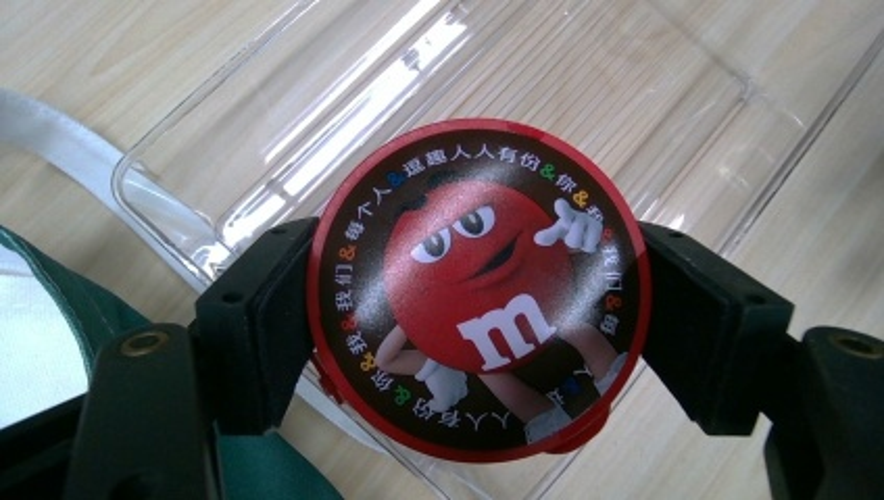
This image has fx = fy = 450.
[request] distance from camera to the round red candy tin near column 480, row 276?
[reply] About 0.081 meters.
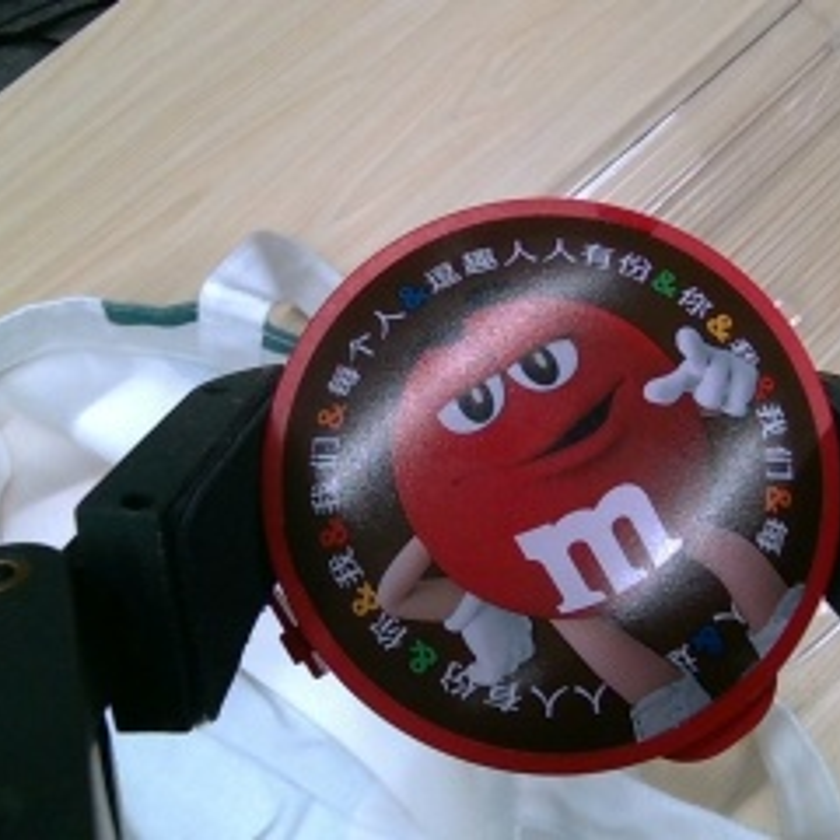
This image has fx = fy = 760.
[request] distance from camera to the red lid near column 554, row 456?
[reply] About 0.081 meters.
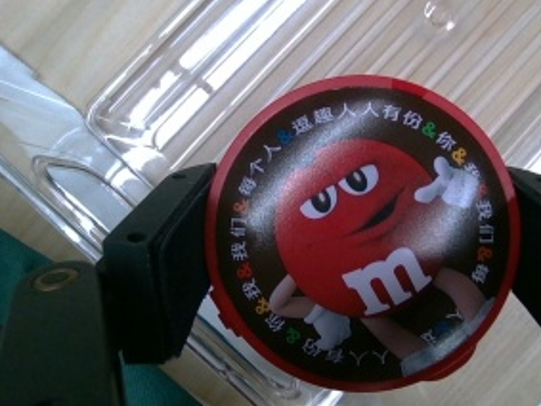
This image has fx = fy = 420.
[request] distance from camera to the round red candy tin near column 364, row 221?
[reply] About 0.077 meters.
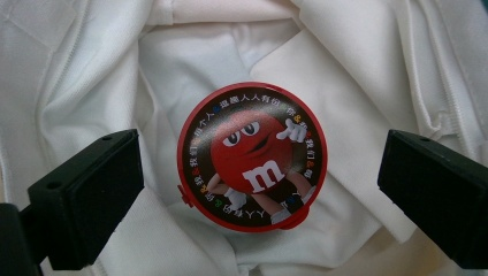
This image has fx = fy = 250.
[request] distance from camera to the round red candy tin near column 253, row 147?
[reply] About 0.104 meters.
